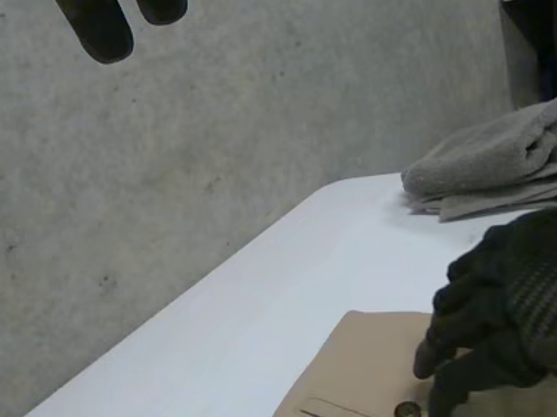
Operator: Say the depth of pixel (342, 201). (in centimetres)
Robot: 88.3 centimetres
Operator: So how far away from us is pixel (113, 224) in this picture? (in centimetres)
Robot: 73.9 centimetres
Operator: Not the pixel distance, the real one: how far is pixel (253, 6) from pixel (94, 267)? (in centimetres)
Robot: 48.9 centimetres
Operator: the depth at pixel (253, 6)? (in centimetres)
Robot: 92.5 centimetres
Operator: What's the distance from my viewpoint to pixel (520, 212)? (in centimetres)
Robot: 59.4 centimetres
